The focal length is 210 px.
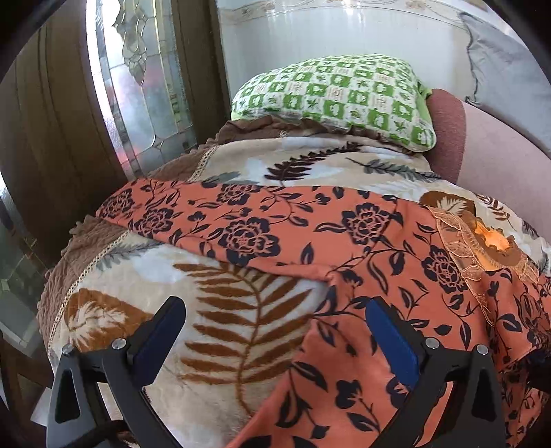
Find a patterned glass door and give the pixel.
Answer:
[144,86]

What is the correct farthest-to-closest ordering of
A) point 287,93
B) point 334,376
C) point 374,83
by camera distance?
point 287,93 > point 374,83 > point 334,376

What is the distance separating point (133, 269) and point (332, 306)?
0.772 ft

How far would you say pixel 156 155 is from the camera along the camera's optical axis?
2.320ft

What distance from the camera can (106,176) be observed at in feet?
1.76

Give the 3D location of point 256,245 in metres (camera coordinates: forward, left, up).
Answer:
(0.234, 0.021, -0.010)

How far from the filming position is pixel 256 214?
274mm

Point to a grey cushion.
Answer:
(509,62)

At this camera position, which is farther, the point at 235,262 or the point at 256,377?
the point at 235,262

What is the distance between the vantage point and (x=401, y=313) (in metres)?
0.16

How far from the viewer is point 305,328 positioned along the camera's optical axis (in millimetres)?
170

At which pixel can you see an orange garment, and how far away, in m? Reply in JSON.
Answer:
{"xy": [310, 234], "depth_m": 0.239}

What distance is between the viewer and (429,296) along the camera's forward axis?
170 mm

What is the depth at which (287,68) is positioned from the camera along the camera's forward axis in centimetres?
43.4

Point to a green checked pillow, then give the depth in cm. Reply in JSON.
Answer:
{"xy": [337, 93], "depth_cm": 36.0}

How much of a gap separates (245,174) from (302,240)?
0.19 meters

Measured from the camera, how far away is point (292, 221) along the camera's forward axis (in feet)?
0.84

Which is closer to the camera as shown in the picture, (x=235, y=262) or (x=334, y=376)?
(x=334, y=376)

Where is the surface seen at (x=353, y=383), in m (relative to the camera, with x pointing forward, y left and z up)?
(0.124, -0.060, -0.112)

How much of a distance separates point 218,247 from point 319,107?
0.37 m

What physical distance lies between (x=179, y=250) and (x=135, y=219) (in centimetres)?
11.9

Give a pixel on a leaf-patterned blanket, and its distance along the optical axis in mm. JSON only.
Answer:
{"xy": [220, 344], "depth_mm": 160}
